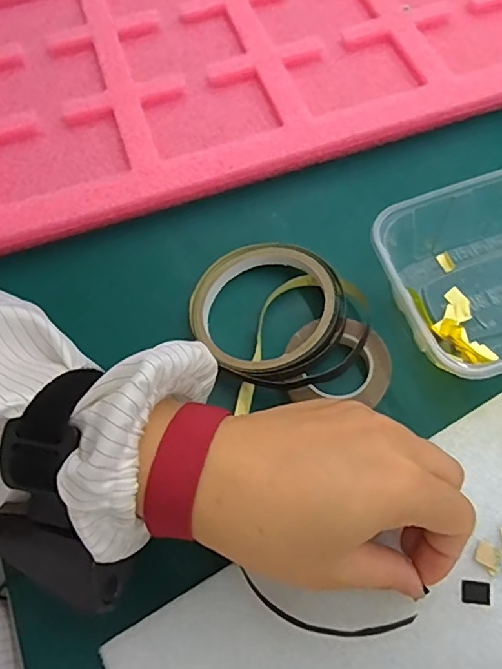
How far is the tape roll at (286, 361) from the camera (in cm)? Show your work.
Edge pixels: (188, 313), (345, 313)
True size: about 9.7 cm
Size in the image = 345 - 188 = 157 px
Focal length: about 510 px
Depth = focal length * true size / size in the image = 510 * 9.7 / 157 = 31.5 cm
